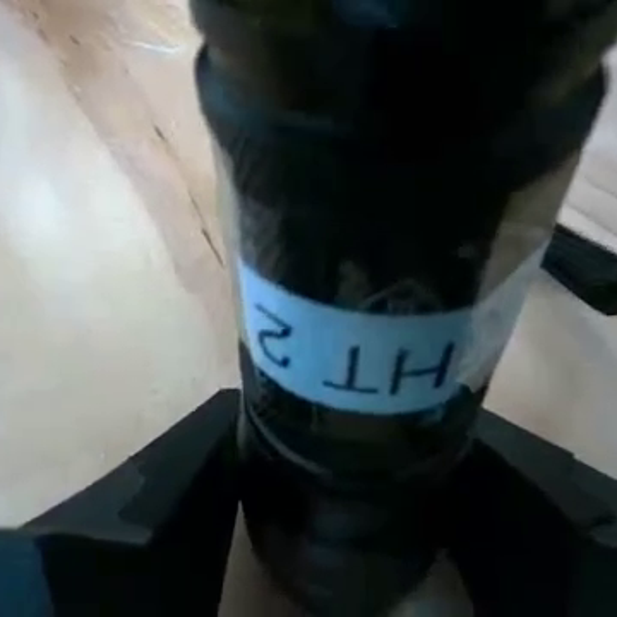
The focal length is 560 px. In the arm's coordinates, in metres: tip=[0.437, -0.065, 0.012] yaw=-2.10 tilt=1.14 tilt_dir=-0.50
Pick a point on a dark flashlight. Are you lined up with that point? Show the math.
Dark flashlight: at (367, 343)
Spot straight below the gripper: (334, 430)
Offset right in the image ≈ 0.001 m
Offset up in the image ≈ -0.028 m (as if seen from straight overhead; perspective puts the point's pixel above the landing spot)
Image right, in the arm's axes = (cos(yaw), sin(yaw)) = (cos(-2.10), sin(-2.10)) = (-0.505, -0.863)
Image up, in the arm's axes = (-sin(yaw), cos(yaw)) = (0.863, -0.505)
Move = offset right * image right + offset up * image up = 0.001 * (-0.505, -0.863) + (-0.028) * (0.863, -0.505) = (-0.025, 0.013) m
Goal = tip + move = (0.437, -0.065) + (-0.025, 0.013) = (0.412, -0.052) m
Length of the move = sqrt((-0.025)^2 + 0.013^2) = 0.028 m
Lined up (within 0.02 m)? 0.028 >= 0.02, so no
